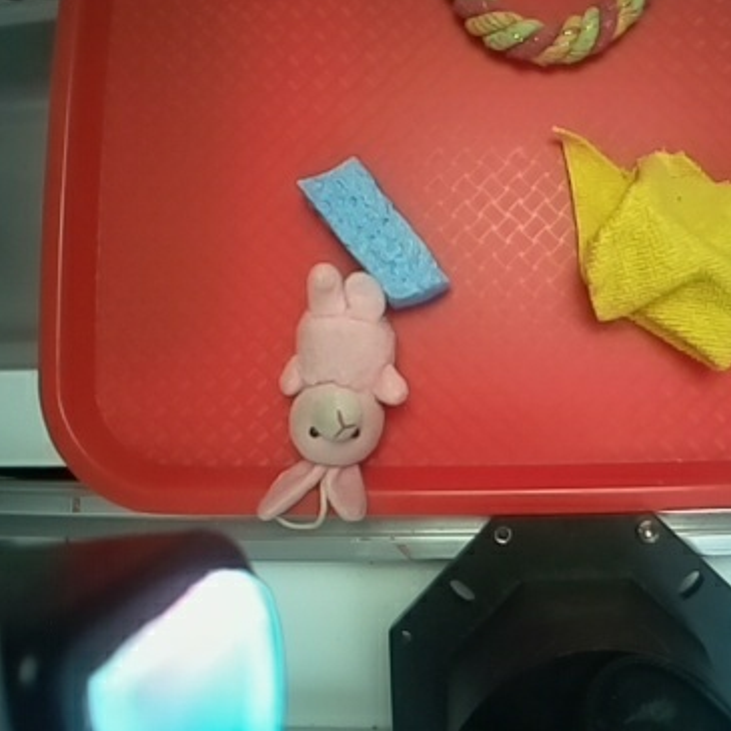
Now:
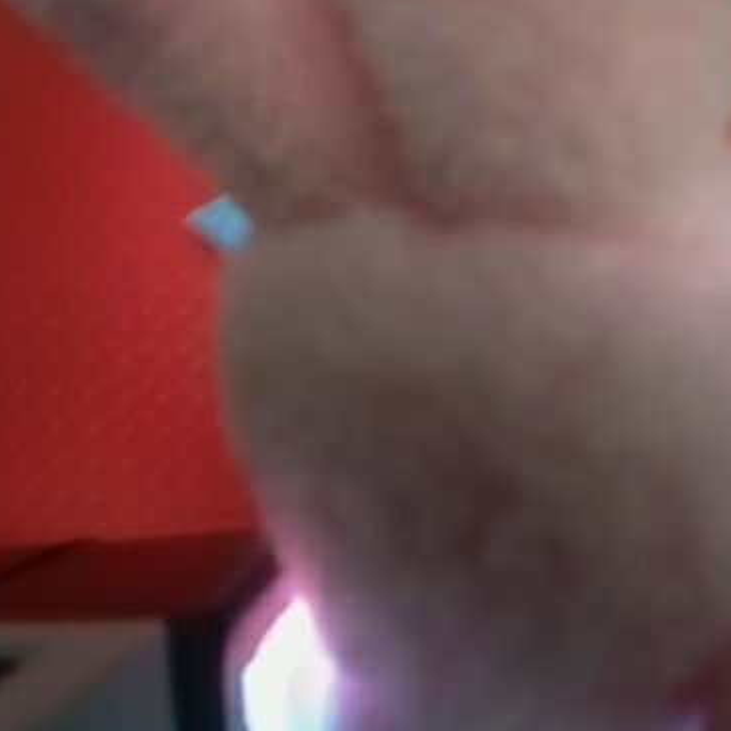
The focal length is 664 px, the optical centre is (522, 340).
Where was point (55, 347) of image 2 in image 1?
[186, 302]
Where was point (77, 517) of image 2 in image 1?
[196, 430]
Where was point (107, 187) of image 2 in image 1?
[224, 189]
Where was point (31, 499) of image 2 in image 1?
[163, 418]
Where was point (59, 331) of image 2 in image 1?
[189, 290]
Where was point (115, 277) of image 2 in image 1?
[228, 250]
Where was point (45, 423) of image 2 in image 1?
[176, 358]
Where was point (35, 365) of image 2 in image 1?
[171, 316]
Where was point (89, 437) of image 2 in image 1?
[207, 367]
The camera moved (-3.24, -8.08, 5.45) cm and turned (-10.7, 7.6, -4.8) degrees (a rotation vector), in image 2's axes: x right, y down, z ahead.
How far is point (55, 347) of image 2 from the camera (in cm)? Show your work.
Same point in image 1: (186, 302)
Lens distortion: too large to triangulate
Depth ~ 19.3 cm
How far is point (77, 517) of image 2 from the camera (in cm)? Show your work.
Same point in image 1: (196, 430)
Lens distortion: too large to triangulate
Depth ~ 20.1 cm
